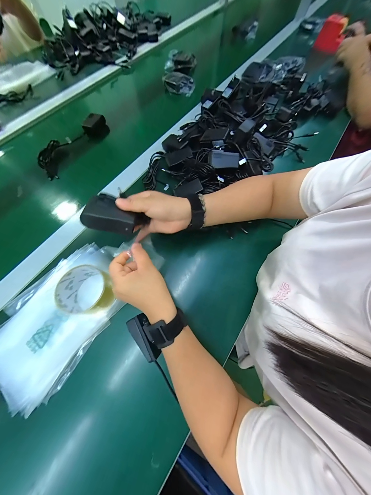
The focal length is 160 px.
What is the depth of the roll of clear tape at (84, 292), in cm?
29.4
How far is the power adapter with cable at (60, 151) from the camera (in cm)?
48.5
